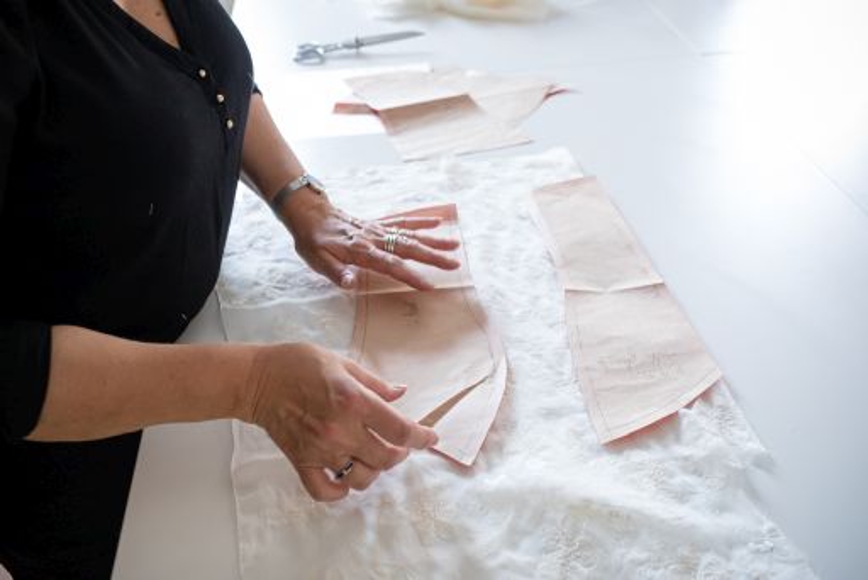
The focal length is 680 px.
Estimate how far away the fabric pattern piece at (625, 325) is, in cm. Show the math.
Edges: (548, 184), (667, 417)
Actual size parallel to the image plane ≈ 24.6 cm
Apparent size = √((667 − 548)² + (417 − 184)²) = 262 px
Depth = focal length × actual size ÷ apparent size = 680 × 24.6 ÷ 262 = 63.8 cm
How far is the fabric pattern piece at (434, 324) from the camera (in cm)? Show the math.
Edges: (388, 216), (471, 465)
Actual size parallel to the image plane ≈ 23.9 cm
Apparent size = √((471 − 388)² + (465 − 216)²) = 262 px
Depth = focal length × actual size ÷ apparent size = 680 × 23.9 ÷ 262 = 62.0 cm
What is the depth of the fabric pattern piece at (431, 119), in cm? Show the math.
Edges: (336, 102), (554, 93)
Actual size parallel to the image plane ≈ 31.0 cm
Apparent size = √((554 − 336)² + (102 − 93)²) = 218 px
Depth = focal length × actual size ÷ apparent size = 680 × 31.0 ÷ 218 = 96.7 cm
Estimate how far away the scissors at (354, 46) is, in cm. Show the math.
Edges: (295, 51), (422, 35)
Actual size parallel to the image plane ≈ 20.4 cm
Apparent size = √((422 − 295)² + (51 − 35)²) = 128 px
Depth = focal length × actual size ÷ apparent size = 680 × 20.4 ÷ 128 = 108.4 cm
